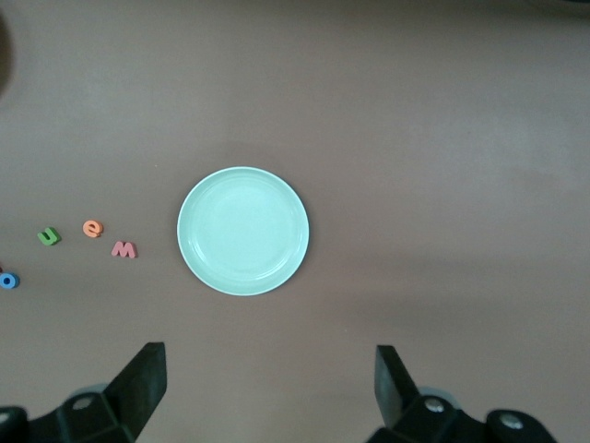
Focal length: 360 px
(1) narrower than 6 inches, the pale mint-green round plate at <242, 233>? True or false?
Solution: false
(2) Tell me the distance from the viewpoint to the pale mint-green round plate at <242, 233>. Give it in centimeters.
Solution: 56.3 centimeters
